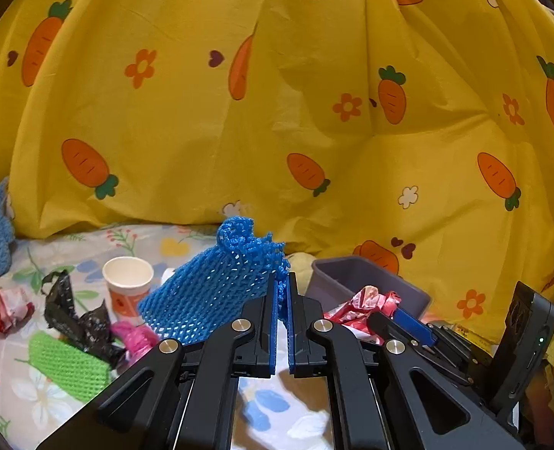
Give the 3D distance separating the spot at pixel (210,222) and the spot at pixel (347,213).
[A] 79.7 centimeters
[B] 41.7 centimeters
[B]
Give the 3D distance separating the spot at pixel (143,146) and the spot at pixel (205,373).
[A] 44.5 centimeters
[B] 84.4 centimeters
[A]
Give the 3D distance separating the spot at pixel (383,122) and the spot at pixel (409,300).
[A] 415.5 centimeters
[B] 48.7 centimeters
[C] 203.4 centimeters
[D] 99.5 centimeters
[B]
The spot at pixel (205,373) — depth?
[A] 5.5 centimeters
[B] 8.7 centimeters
[A]
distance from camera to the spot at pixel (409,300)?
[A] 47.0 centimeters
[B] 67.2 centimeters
[A]
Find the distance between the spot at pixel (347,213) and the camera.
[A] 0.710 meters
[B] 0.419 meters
[A]
